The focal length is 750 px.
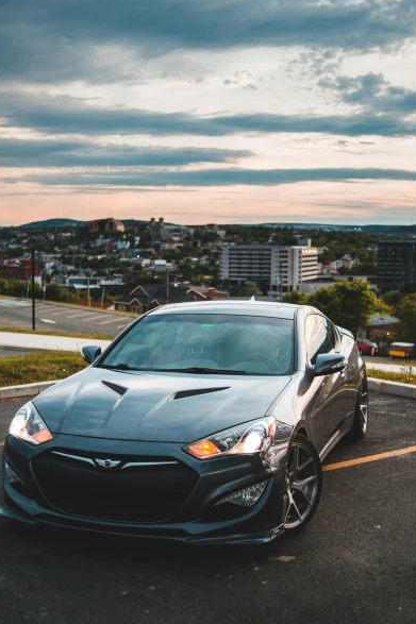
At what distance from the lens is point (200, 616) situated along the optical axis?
372cm

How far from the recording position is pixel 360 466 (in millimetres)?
6597

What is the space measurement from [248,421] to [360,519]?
1.31m

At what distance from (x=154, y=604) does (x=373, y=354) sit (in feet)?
155

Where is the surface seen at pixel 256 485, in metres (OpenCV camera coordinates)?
(0.29, 1.01, 4.38)

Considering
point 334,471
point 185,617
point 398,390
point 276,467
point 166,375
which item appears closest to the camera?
point 185,617

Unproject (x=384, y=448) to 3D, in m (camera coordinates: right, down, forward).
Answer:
(1.69, 1.31, 7.24)

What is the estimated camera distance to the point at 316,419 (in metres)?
5.56

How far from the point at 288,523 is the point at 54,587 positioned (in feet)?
4.95

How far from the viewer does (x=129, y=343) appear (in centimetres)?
610

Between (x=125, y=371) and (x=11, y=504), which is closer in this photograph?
(x=11, y=504)

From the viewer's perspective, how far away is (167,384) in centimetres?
516

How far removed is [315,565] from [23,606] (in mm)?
1684

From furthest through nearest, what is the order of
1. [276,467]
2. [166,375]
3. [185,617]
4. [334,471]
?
[334,471]
[166,375]
[276,467]
[185,617]

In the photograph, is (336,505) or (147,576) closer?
(147,576)

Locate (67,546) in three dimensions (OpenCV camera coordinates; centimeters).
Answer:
(-86, 144, 456)

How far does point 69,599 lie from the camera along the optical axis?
3877mm

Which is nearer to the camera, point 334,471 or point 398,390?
point 334,471

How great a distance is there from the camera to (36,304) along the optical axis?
196 feet

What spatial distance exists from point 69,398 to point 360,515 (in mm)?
2194

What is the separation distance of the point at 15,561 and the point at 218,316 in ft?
8.74

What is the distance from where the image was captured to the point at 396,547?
471 cm

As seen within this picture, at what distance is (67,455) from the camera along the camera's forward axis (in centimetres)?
439
